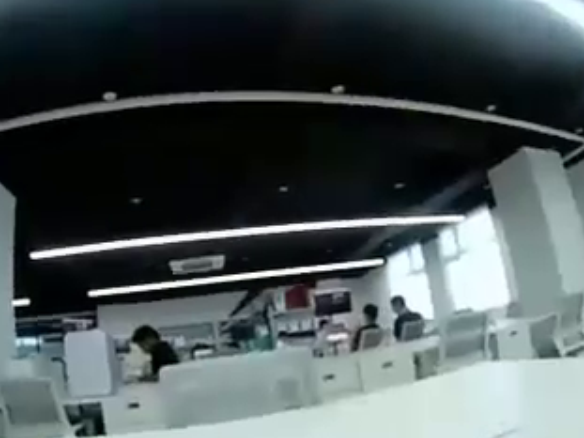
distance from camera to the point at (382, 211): 5.14m
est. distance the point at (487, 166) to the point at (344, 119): 2.09m
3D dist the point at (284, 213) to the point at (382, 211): 1.30m
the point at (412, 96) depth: 3.20m
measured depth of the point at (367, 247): 5.49m
